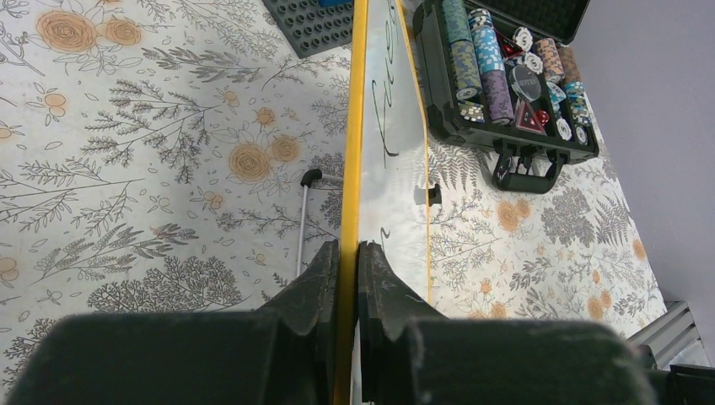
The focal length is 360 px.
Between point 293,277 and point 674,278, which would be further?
point 674,278

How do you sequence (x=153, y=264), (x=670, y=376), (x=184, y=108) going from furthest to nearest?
(x=670, y=376)
(x=184, y=108)
(x=153, y=264)

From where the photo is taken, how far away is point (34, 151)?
26.9 centimetres

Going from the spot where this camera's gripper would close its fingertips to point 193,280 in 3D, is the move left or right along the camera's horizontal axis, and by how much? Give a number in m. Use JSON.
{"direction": "left", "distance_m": 0.135}

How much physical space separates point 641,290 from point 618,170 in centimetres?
27.1

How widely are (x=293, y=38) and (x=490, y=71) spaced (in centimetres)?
26.3

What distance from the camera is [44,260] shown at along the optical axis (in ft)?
0.837

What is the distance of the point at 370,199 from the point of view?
0.164m

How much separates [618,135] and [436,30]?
54.8 centimetres

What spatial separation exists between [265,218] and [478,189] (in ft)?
0.999

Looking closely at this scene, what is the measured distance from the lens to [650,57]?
0.709 m

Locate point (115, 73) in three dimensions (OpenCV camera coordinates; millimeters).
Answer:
(-212, -115, 311)

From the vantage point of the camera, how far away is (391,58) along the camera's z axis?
231 mm

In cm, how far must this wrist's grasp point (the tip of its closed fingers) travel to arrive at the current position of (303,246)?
21.2

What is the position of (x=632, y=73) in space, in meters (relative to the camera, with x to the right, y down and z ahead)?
(0.563, -0.272, 0.737)

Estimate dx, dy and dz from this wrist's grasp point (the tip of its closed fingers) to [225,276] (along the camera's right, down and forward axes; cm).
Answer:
(-11.3, 4.2, 16.3)

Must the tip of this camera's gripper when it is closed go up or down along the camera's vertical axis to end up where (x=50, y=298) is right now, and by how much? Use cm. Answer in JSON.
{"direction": "down", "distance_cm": 4.6}

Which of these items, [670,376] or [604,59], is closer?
[670,376]

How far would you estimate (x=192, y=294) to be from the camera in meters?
0.296

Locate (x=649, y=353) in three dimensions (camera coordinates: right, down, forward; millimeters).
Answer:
(481, 243, 593)

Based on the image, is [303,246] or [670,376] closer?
[303,246]

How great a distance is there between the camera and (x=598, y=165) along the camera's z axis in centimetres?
69.5

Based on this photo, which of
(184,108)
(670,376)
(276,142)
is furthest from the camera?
(670,376)

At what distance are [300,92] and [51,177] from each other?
9.30 inches

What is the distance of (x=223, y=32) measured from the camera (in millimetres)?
374

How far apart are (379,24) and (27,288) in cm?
29.2

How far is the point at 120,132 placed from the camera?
301mm
